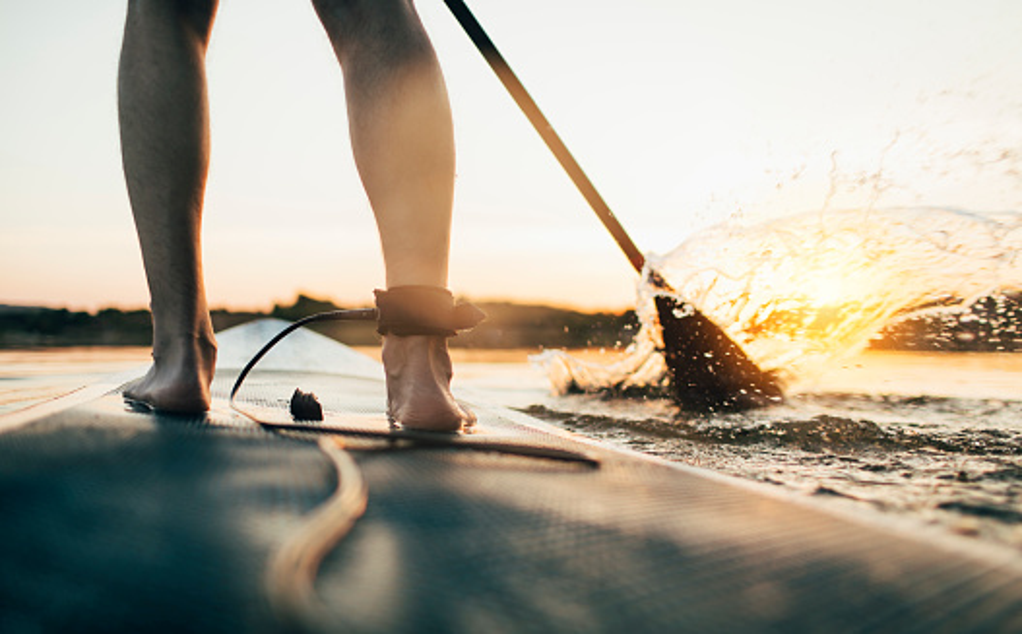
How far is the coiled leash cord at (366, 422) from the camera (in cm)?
35.3
